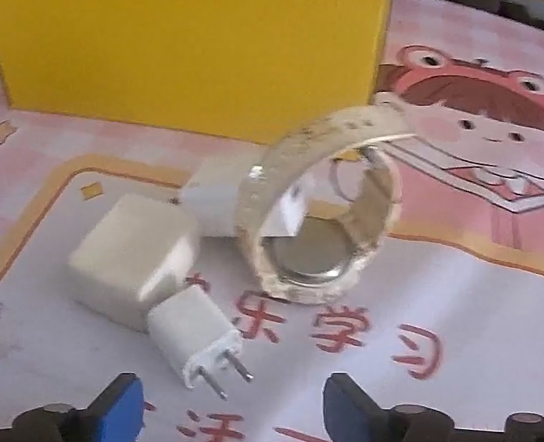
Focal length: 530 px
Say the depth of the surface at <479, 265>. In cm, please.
26.1 cm
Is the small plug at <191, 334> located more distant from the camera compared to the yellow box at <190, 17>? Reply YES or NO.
NO
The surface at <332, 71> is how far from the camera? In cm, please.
26.7 cm
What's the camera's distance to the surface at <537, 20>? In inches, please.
26.7 in
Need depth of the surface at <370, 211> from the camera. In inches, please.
9.5 in
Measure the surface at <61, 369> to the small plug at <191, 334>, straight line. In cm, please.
6.3 cm
